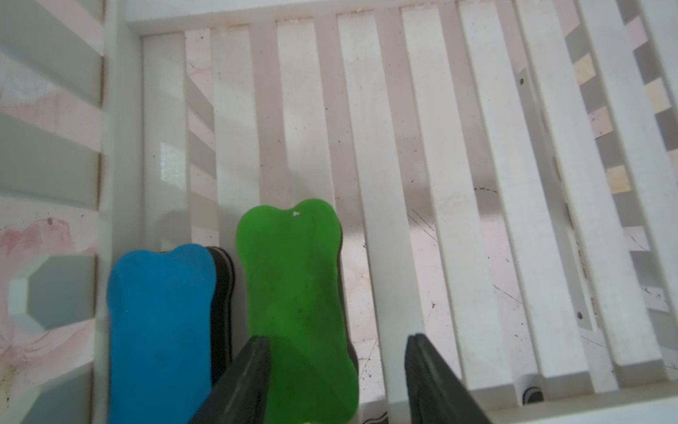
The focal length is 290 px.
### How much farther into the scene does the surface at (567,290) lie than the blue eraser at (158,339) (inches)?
0.8

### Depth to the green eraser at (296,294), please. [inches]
4.0

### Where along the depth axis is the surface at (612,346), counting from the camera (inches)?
4.8

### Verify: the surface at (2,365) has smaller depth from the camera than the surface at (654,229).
no

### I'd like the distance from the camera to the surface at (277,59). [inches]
5.3

